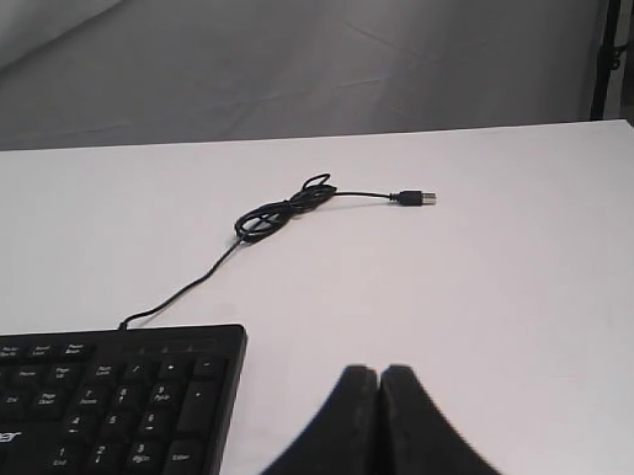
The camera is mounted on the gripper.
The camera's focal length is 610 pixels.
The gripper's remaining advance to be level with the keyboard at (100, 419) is 169 millimeters.
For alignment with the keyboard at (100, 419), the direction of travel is left.
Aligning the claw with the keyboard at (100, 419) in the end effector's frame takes 138 millimeters to the left and 107 millimeters down.
